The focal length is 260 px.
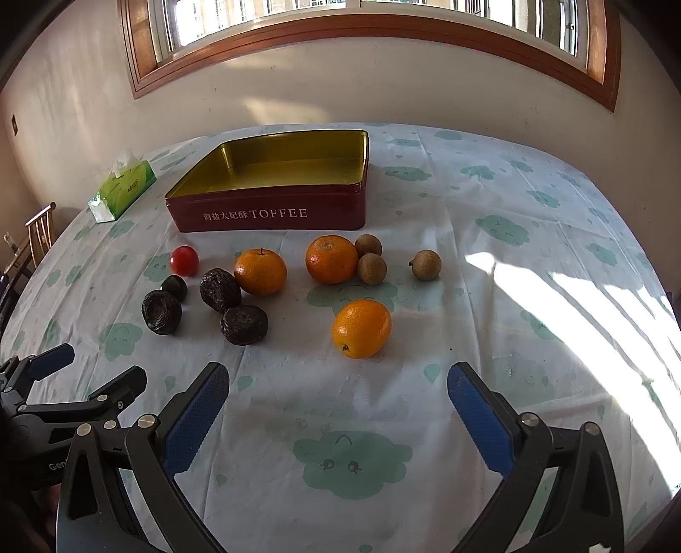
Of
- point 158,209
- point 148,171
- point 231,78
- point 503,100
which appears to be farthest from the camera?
point 231,78

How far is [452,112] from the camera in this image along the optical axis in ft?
1.67

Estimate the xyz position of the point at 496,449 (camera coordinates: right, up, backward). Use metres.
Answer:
(0.050, -0.051, -0.061)

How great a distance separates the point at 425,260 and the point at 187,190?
0.31 m

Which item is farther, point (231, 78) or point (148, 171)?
point (231, 78)

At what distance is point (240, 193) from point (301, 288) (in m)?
0.11

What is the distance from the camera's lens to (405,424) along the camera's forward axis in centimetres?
14.1

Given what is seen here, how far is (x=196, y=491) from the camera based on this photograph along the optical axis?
11.3 cm

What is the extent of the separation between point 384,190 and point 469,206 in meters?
0.11

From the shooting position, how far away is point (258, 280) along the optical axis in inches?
7.42

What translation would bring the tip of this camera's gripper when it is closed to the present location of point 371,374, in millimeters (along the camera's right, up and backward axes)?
(21, -19, -36)

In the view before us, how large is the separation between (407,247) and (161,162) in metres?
0.64

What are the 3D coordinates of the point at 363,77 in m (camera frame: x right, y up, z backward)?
(0.062, 0.522, -0.489)

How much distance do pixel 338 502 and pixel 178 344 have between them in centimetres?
16.8

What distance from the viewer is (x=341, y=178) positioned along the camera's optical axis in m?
0.33

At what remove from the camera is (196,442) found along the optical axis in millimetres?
71

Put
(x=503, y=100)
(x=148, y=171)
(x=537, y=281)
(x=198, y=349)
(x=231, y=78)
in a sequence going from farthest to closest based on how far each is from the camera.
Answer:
(x=231, y=78)
(x=503, y=100)
(x=148, y=171)
(x=537, y=281)
(x=198, y=349)

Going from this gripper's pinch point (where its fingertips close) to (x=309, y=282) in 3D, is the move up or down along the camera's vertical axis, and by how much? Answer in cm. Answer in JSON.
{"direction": "up", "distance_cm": 4.2}

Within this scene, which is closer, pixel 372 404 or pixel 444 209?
pixel 372 404

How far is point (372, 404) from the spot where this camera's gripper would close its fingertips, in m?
0.05

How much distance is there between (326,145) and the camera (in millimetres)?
347

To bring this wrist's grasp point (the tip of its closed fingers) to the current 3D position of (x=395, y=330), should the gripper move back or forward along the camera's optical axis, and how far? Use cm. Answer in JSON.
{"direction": "forward", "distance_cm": 5.6}

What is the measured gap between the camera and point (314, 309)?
20.0 centimetres

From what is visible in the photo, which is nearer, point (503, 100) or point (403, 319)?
point (403, 319)

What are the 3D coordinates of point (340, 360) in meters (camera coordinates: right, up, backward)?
(0.001, -0.049, -0.173)

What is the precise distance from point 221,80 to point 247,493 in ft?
2.87

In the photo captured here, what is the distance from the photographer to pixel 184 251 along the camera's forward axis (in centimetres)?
22.0
